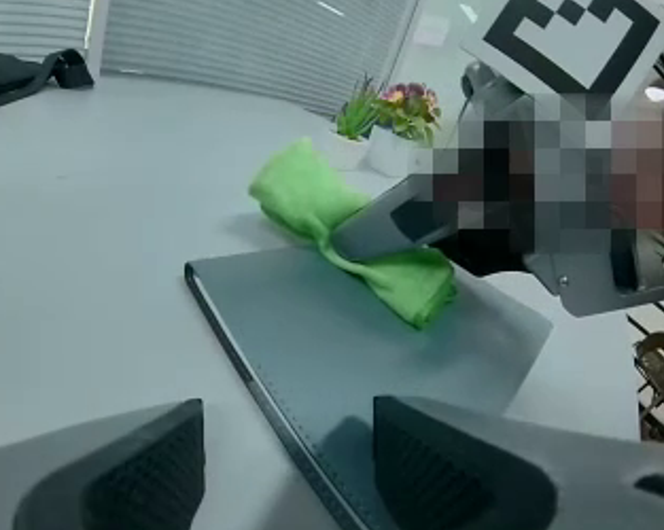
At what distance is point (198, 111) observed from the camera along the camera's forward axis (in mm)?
487

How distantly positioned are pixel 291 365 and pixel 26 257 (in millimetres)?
146

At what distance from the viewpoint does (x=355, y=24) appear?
96.7 centimetres

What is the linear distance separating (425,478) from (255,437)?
0.206 feet

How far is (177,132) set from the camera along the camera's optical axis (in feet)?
1.164

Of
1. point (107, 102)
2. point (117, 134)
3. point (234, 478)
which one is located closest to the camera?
point (234, 478)

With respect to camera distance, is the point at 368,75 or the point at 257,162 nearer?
the point at 257,162

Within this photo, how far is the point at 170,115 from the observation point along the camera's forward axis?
41.6 centimetres

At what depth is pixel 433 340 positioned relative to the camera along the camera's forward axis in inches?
6.86

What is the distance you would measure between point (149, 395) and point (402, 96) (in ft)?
1.630

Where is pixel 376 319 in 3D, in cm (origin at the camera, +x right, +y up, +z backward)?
(2.4, -2.9, -17.0)

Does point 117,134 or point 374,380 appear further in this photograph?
point 117,134

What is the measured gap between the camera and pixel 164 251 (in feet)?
0.555

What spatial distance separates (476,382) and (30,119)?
0.482 metres

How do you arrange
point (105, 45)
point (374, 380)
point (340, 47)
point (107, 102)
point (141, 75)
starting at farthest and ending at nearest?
point (340, 47)
point (141, 75)
point (105, 45)
point (107, 102)
point (374, 380)

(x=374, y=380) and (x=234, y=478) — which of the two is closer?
(x=234, y=478)

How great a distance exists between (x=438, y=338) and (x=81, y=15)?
0.870m

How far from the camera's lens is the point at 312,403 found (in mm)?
121

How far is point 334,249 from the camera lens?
197 mm

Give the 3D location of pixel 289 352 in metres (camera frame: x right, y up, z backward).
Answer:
(-0.017, -0.037, -0.130)

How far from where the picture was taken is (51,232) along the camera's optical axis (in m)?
0.141

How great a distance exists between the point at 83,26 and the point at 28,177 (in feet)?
2.054

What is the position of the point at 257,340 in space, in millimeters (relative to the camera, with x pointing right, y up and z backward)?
(-30, -32, -128)
